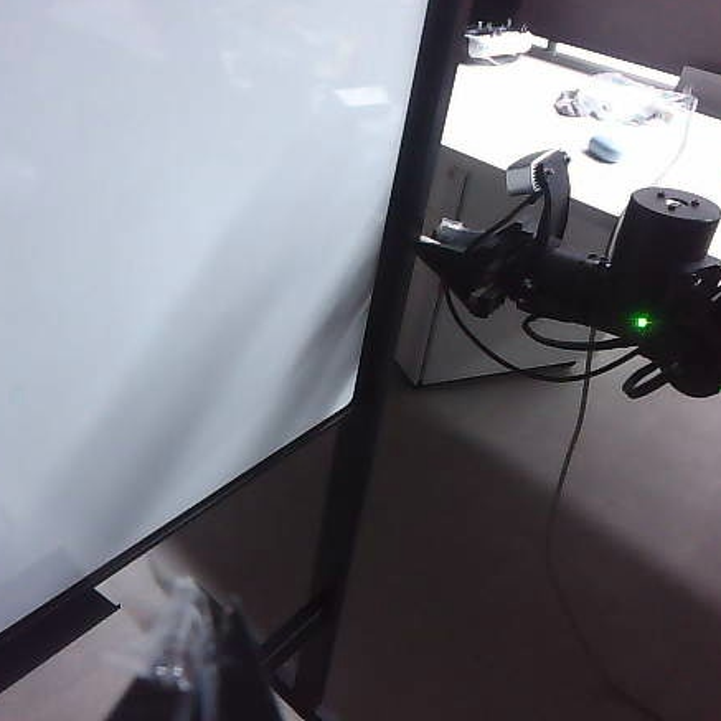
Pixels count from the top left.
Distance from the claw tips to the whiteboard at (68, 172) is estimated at 34.2 centimeters.
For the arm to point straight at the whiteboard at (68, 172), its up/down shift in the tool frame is 4.2 centimeters down.
